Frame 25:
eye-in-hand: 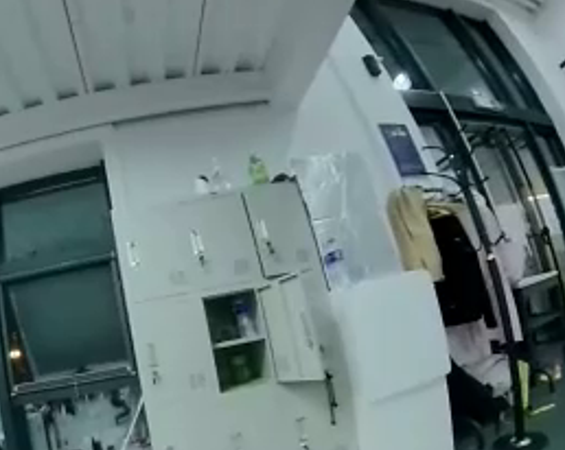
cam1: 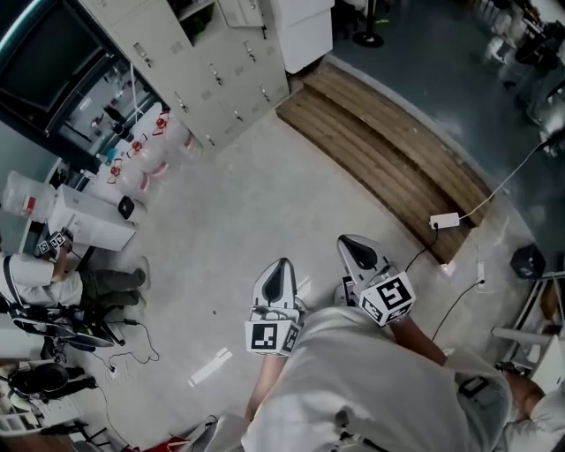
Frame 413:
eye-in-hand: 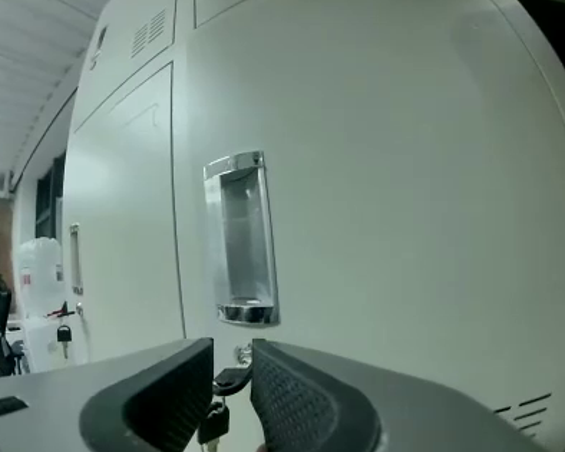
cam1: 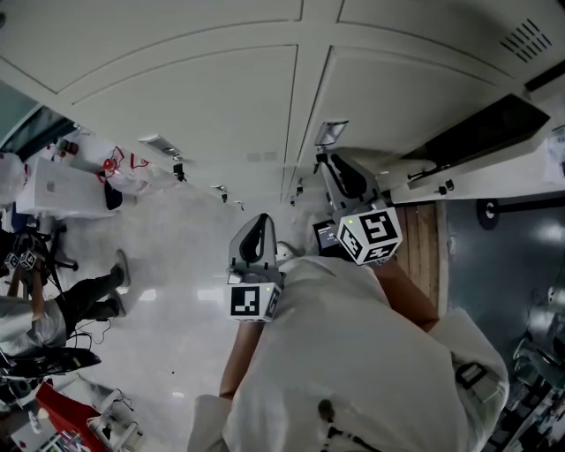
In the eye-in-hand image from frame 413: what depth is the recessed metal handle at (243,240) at Roughly 0.14 m from the viewpoint.
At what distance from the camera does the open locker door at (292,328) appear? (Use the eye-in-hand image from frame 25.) 1.31 m or so.
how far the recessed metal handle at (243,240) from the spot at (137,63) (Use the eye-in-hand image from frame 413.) That's roughly 0.28 m.
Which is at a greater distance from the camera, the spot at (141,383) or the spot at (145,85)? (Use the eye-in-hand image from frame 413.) I'd go with the spot at (145,85).
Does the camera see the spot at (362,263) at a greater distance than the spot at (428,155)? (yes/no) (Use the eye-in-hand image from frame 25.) No.
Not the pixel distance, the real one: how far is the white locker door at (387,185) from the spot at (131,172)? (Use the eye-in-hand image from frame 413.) 0.22 m
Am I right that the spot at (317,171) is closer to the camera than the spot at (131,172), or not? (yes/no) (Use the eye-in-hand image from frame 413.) Yes.
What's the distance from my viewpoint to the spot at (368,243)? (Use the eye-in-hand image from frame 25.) The spot at (368,243) sits about 1.74 m away.
